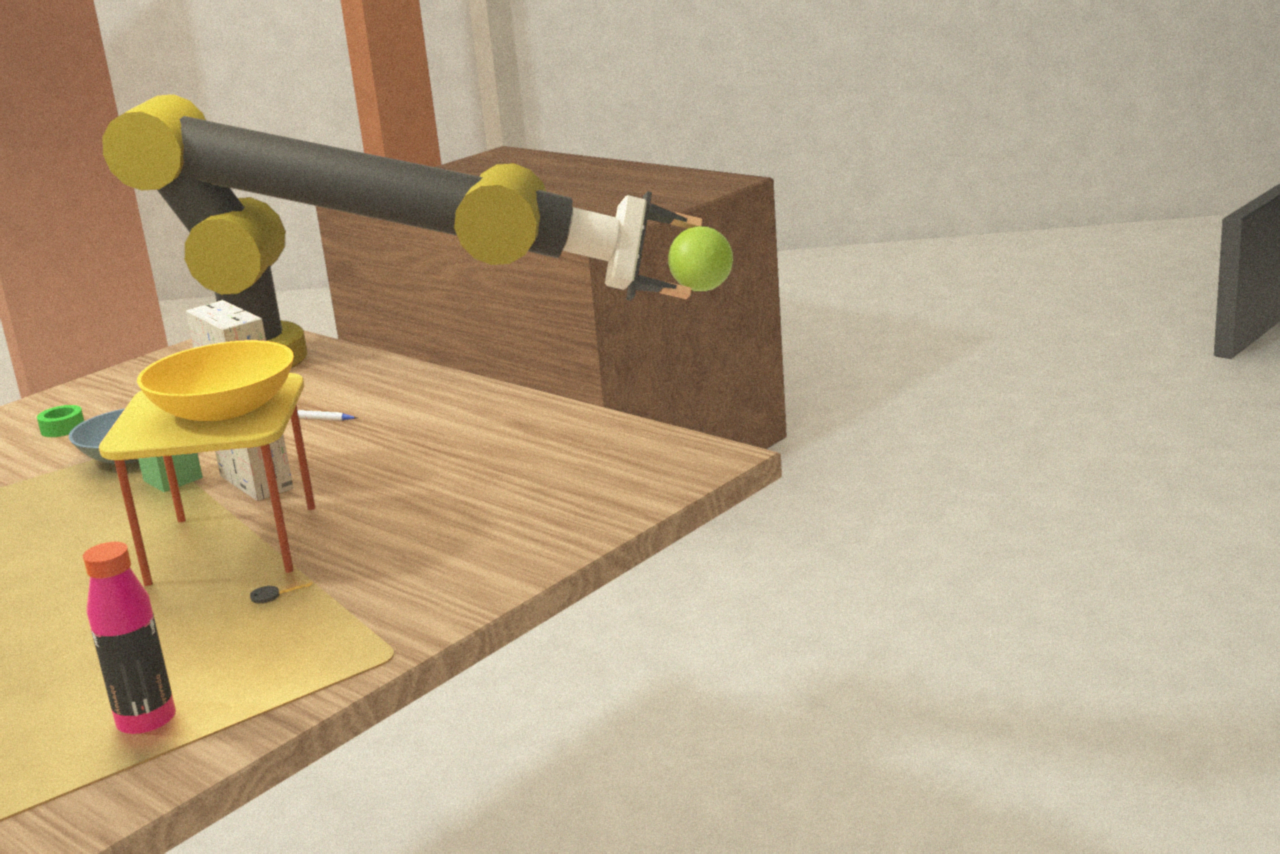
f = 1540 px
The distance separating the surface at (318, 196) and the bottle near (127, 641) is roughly 0.74 metres.
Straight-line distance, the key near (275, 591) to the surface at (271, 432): 0.13 metres.
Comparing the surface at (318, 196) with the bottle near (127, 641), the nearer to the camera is the bottle near (127, 641).
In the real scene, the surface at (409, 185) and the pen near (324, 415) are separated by 0.27 metres, point to point.
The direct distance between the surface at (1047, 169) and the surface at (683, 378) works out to 2.04 metres.
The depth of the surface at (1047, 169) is 4.62 metres.
